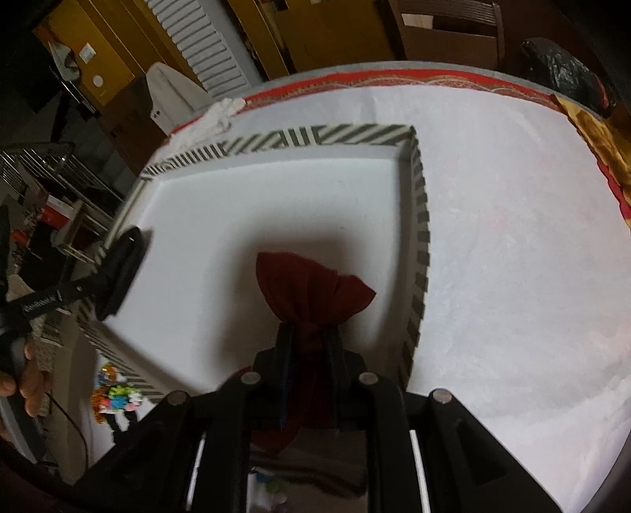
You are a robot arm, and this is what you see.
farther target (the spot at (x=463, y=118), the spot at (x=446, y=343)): the spot at (x=463, y=118)
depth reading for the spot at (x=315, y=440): 4.5 inches
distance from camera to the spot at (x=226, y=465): 1.6 inches
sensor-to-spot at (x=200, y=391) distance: 5.8 inches
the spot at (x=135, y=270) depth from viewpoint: 8.6 inches
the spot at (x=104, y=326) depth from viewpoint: 8.3 inches
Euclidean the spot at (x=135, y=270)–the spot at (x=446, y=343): 11.3 inches
